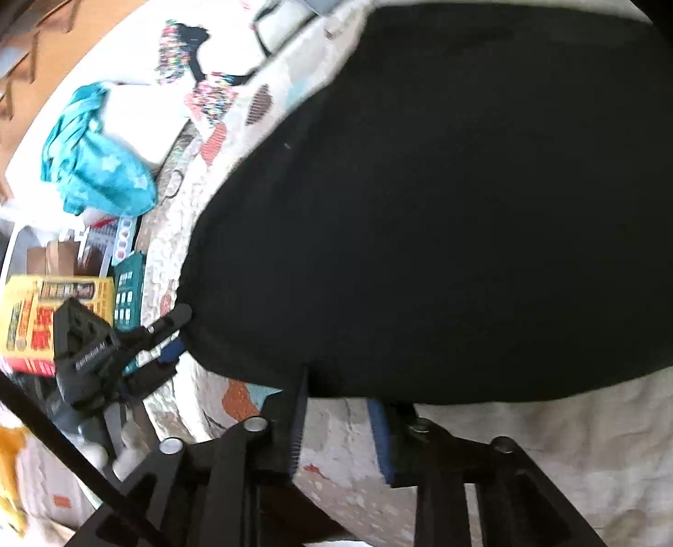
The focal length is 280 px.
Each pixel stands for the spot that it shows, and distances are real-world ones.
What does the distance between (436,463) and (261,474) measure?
0.046 m

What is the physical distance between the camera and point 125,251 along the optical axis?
0.609m

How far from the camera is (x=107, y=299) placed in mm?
527

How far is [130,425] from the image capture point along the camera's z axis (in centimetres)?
17.7

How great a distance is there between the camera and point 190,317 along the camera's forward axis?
0.704ft

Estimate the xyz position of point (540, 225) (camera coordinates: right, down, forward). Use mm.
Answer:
(74, -19, 81)

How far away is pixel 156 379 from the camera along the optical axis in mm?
234

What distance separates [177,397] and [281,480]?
42.4 centimetres

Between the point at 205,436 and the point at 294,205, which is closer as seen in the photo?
the point at 294,205

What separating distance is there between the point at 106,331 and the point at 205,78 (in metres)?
0.477

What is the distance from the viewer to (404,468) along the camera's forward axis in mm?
58

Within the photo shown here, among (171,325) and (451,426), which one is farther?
(171,325)

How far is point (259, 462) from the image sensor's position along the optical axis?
2.34 inches

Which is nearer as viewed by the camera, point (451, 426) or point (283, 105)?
point (451, 426)

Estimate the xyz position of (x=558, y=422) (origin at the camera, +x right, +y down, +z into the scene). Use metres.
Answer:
(0.076, 0.048, 0.063)

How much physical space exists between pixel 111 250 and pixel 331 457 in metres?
1.036

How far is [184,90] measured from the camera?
0.418 m

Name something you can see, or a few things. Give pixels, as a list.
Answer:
- teal cloth [96, 161]
- pants [453, 202]
- yellow box [41, 315]
